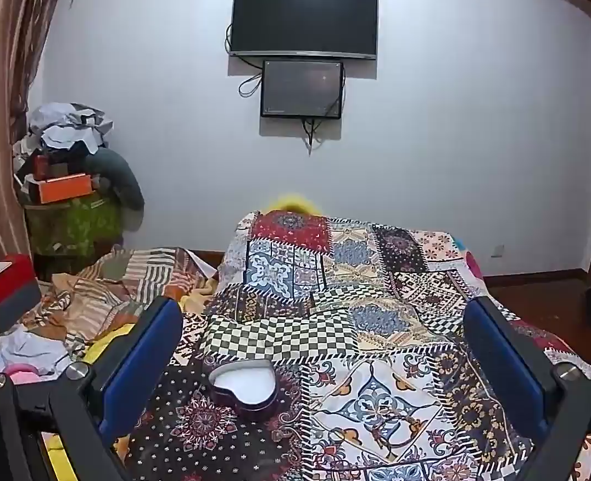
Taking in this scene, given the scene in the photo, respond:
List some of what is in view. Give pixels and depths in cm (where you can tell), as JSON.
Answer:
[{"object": "bed", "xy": [377, 399], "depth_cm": 44.1}, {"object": "heart-shaped box", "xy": [243, 390], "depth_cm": 42.7}, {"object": "small box", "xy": [0, 289]}, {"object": "smaller screen", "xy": [302, 88], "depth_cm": 150.9}, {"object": "television", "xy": [305, 16], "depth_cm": 139.0}]

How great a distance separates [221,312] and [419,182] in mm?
1365

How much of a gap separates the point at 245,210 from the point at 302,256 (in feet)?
3.04

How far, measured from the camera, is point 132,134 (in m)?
1.69

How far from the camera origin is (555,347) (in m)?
0.43

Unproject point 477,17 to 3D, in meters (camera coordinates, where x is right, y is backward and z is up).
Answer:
(0.994, -1.364, 1.214)

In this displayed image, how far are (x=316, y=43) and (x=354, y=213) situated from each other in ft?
2.97

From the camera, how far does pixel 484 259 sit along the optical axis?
6.085 feet

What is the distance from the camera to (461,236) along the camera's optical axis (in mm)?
1808

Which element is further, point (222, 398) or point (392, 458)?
point (222, 398)

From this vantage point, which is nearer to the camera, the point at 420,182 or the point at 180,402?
the point at 180,402

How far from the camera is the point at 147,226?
6.124ft

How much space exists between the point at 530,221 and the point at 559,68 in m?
1.01

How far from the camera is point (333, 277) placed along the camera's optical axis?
89.3cm

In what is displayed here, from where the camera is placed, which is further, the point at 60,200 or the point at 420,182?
the point at 420,182

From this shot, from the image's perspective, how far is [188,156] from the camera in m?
1.72

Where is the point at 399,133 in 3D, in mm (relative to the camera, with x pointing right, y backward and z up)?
(534, -1626, 550)

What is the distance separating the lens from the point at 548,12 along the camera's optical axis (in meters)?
1.28
